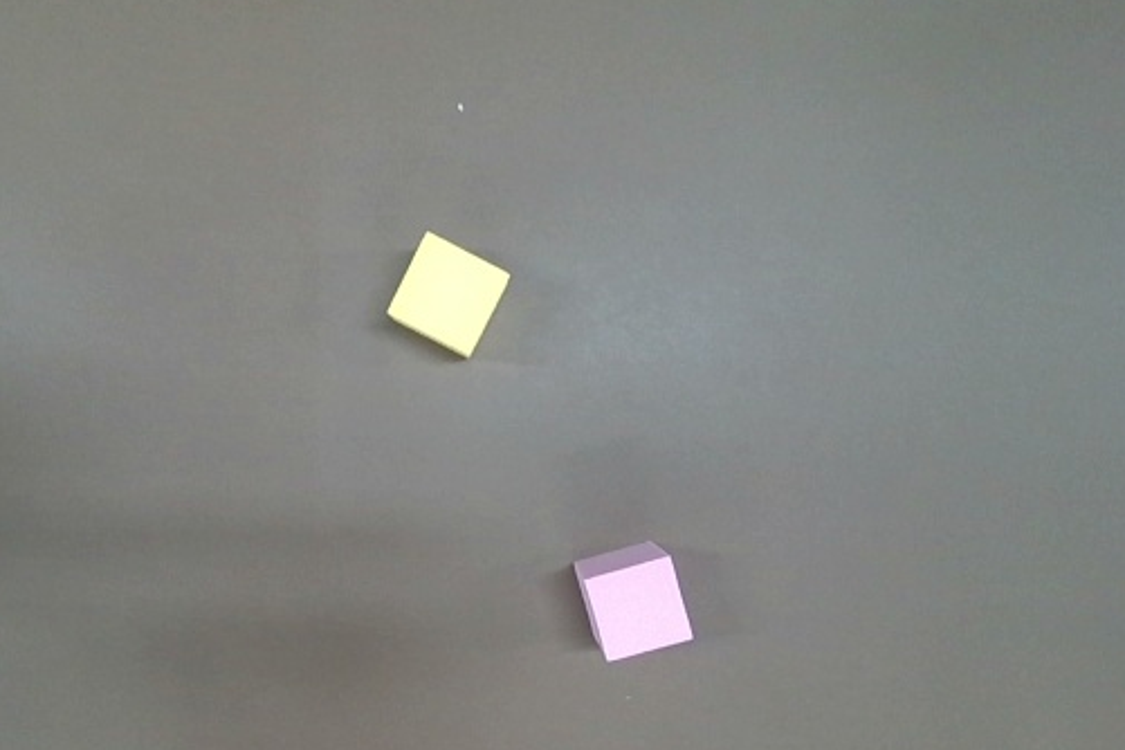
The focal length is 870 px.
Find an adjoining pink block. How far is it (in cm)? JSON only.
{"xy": [632, 584], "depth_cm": 58.2}
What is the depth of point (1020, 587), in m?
0.63
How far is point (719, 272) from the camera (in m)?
0.62
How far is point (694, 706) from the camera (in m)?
0.65
